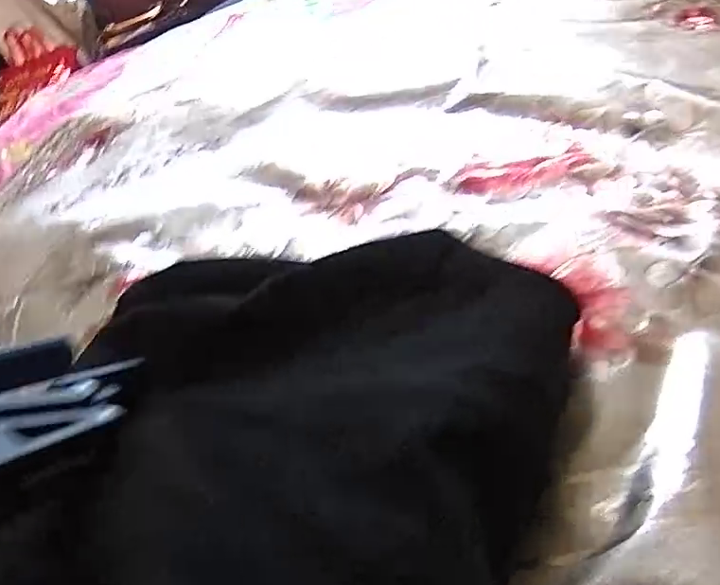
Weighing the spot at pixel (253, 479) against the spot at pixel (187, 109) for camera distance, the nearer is the spot at pixel (253, 479).
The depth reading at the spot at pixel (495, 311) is 25.8 cm.
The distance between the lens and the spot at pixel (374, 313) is 27.1 cm.
